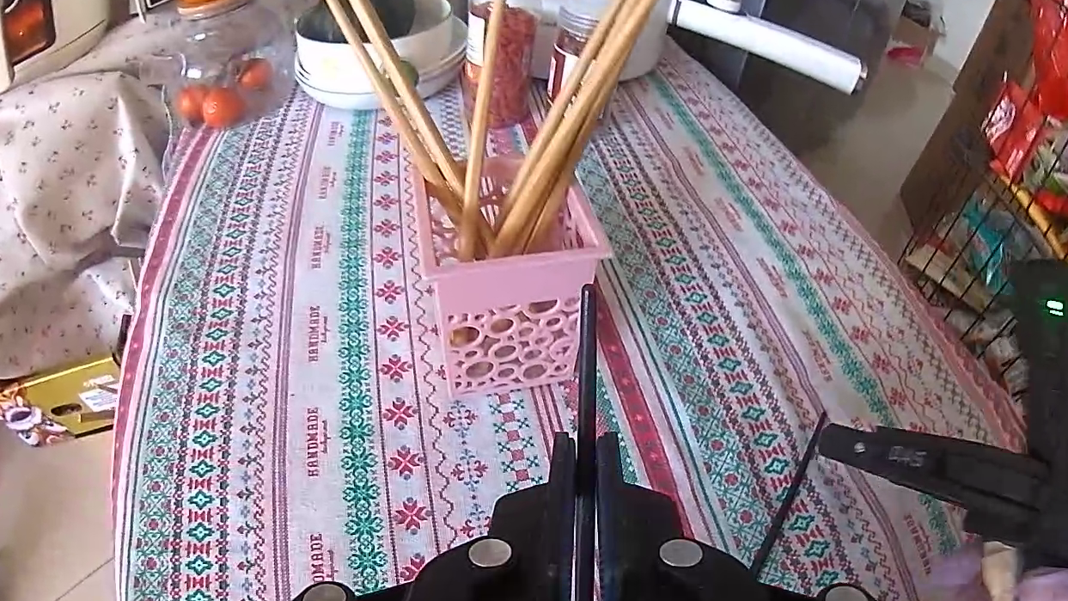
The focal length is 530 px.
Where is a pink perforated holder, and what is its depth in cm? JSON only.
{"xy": [510, 315], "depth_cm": 23.2}
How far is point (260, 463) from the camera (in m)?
0.228
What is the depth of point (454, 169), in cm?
23.3
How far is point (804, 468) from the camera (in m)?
0.268
